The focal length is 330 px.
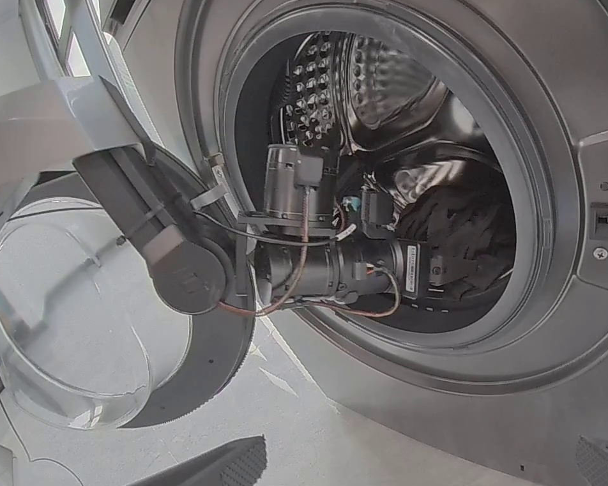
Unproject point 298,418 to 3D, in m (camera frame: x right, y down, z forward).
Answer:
(-0.029, 0.379, 0.684)

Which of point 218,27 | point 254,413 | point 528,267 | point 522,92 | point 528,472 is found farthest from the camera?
point 254,413

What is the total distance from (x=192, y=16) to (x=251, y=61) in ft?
0.268

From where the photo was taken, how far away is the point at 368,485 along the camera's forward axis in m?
0.480

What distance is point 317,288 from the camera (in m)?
0.264

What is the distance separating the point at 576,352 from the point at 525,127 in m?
0.173

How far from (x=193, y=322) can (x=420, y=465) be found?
0.426 m

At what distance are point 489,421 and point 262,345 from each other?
0.751 m

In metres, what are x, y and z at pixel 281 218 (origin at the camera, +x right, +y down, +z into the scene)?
(-0.017, -0.018, 0.253)

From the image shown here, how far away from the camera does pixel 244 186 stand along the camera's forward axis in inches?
14.36

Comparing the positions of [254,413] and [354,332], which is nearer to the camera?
[354,332]

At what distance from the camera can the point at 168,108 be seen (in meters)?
0.383

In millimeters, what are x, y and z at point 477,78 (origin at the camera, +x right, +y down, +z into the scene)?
(81, -86, 143)

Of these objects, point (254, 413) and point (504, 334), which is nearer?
point (504, 334)

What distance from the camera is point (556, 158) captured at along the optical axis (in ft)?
0.443

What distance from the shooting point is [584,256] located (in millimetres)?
146

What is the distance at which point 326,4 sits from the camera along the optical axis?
17.9cm

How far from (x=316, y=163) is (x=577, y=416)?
321mm

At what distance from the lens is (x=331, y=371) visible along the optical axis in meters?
0.541

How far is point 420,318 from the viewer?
336 mm

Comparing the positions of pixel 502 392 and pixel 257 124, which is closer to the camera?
pixel 502 392

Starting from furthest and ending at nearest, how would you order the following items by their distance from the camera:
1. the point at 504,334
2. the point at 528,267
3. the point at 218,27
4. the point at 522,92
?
the point at 218,27 → the point at 504,334 → the point at 528,267 → the point at 522,92

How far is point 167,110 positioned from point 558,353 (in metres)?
0.470
